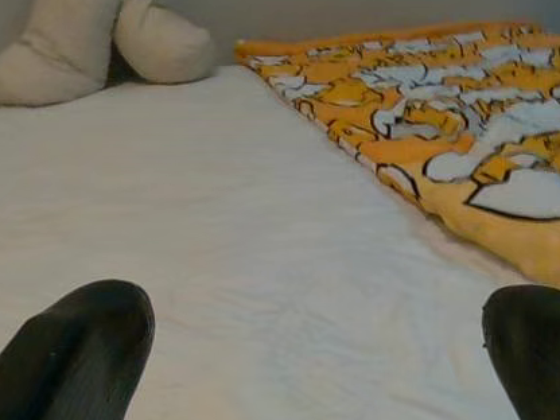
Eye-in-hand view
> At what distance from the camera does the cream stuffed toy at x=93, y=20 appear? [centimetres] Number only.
109.8
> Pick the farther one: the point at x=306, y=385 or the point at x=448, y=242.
point at x=448, y=242
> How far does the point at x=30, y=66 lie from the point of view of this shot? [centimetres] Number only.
107.7
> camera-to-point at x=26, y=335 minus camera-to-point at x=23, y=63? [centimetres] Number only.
-100.5
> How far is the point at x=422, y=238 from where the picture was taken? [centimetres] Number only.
54.5
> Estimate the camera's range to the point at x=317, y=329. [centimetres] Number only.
43.1
